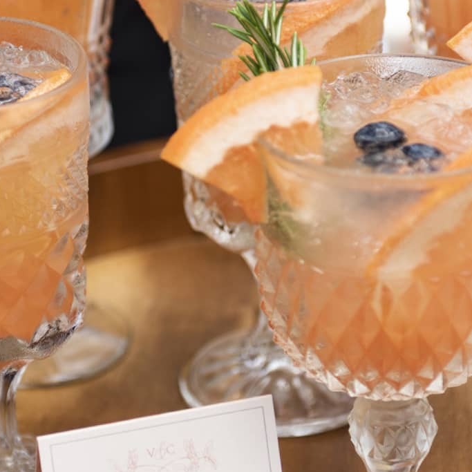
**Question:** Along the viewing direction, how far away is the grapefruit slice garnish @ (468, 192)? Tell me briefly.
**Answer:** The depth at the grapefruit slice garnish @ (468, 192) is 52.2 centimetres.

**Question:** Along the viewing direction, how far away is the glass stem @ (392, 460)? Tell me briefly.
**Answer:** The depth at the glass stem @ (392, 460) is 59.2 centimetres.

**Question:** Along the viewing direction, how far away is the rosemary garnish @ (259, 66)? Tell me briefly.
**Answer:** The depth at the rosemary garnish @ (259, 66) is 56.6 centimetres.

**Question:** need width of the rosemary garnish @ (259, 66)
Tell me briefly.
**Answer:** The breadth of the rosemary garnish @ (259, 66) is about 2.3 centimetres.

